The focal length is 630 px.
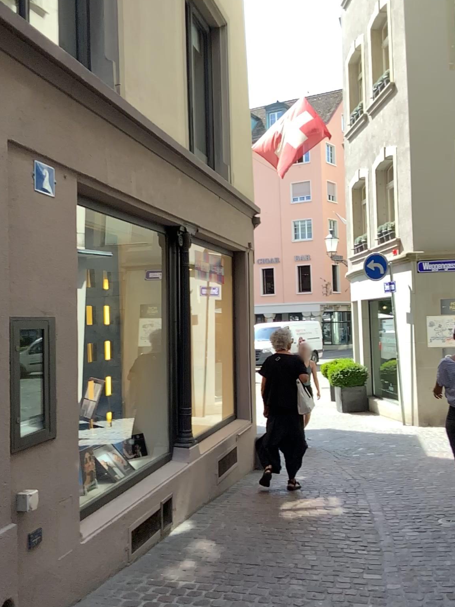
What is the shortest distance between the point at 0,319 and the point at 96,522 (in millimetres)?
1570

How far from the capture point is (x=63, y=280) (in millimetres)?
3589

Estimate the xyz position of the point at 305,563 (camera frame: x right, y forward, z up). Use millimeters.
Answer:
(515, 4194, -1723)

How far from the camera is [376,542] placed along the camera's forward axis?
4.63m

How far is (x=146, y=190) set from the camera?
15.0 feet

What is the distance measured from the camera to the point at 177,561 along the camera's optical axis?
13.9ft

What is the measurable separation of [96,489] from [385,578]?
1993 mm

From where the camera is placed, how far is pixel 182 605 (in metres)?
3.49

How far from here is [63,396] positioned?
3.52 m

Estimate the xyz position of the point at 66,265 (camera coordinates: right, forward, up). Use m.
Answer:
(-0.92, 3.63, 0.22)

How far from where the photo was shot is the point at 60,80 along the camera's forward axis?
3.40m

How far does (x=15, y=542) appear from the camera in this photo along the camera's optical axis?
297 cm

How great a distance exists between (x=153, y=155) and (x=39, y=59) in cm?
158

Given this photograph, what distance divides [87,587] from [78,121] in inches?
107

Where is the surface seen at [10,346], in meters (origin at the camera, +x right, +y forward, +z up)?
(-1.02, 2.99, -0.20)

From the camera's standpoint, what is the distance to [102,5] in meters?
4.30
